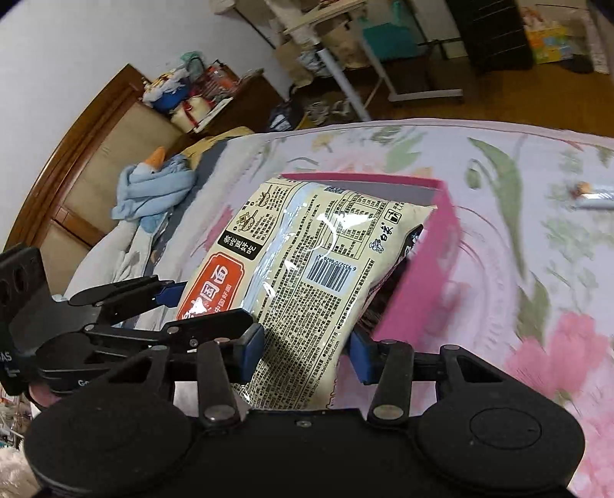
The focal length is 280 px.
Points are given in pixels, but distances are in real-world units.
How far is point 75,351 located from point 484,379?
0.188 m

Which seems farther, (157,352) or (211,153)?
(211,153)

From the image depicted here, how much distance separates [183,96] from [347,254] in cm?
144.1

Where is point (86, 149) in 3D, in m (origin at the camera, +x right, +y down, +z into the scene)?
(-1.052, -0.577, 1.022)

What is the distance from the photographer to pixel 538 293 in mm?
236

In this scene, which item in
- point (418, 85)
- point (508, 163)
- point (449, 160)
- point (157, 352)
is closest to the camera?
point (157, 352)

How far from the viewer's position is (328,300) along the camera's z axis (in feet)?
0.449

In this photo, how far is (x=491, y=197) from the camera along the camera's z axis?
0.324m

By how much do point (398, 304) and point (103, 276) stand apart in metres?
1.117

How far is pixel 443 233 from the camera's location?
0.921ft

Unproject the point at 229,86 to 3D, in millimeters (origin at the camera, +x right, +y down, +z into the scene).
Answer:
(-351, -888, 1174)

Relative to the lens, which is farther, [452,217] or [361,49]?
[361,49]

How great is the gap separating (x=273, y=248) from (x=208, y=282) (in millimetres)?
59

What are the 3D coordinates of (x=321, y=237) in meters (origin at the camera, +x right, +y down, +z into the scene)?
(0.010, -0.016, 0.150)

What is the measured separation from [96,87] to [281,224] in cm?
158.8

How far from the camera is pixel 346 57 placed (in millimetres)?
1260

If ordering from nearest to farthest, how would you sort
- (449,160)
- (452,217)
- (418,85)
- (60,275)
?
(452,217)
(449,160)
(60,275)
(418,85)

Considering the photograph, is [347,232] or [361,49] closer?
[347,232]

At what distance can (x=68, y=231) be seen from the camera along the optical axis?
3.267 ft

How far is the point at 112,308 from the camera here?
0.185 m

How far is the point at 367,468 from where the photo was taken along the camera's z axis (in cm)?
4.3

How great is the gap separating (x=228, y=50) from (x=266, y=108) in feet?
2.034

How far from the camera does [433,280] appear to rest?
28.9 centimetres
